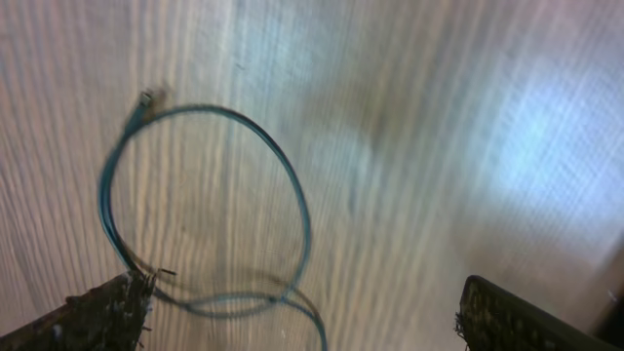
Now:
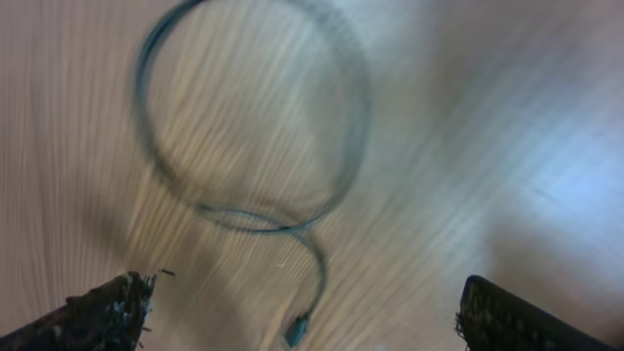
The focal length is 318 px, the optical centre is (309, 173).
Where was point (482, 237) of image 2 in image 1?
[440, 251]
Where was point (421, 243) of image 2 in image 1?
[392, 273]
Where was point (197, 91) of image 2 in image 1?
[153, 207]
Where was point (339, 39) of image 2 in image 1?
[250, 131]
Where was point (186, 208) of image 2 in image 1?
[180, 310]
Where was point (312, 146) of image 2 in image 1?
[264, 222]
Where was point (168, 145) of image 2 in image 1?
[146, 261]
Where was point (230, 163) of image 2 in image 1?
[202, 258]
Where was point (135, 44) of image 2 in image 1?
[90, 187]
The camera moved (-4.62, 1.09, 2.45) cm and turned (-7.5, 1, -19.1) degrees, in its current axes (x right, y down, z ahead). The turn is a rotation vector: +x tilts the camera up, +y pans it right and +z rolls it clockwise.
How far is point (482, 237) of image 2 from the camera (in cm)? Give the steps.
In image 1: (440, 251)
Lens distortion: small
With the camera's turn undone = (440, 251) rotated by (7.5, -1, 19.1) degrees = (405, 244)
Shift in x = 405 - 482 = -77 px
Pixels from centre = 405 - 309 = 96 px
Depth = (focal length * move right - pixels from centre * move ahead) / shift = (318 * (-4.62) - 96 * 2.45) / (-77) = (-1469.16 - 235.2) / (-77) = -1704.36 / (-77) = 22.1 cm
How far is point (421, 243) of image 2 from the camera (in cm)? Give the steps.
In image 1: (392, 273)
Lens distortion: small
With the camera's turn undone = (392, 273) rotated by (7.5, -1, 19.1) degrees = (354, 249)
Shift in x = 354 - 421 = -67 px
Pixels from centre = 354 - 309 = 45 px
Depth = (focal length * move right - pixels from centre * move ahead) / shift = (318 * (-4.62) - 45 * 2.45) / (-67) = (-1469.16 - 110.25) / (-67) = -1579.41 / (-67) = 23.6 cm
